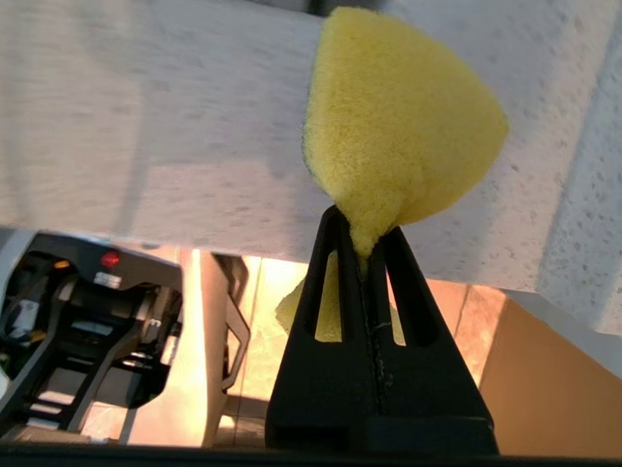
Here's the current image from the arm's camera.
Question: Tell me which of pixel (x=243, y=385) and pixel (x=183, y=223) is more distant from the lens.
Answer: pixel (x=243, y=385)

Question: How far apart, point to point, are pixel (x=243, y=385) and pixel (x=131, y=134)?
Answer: about 107.5 cm

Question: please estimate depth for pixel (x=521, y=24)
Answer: about 18.6 cm

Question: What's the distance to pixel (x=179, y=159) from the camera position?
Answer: about 17.8 cm

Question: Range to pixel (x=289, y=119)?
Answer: about 18.1 cm

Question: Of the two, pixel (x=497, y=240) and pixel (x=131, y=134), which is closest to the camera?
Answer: pixel (x=131, y=134)

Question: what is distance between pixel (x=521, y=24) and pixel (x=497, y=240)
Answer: about 10.0 cm

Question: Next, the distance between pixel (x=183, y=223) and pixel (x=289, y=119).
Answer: about 6.5 cm

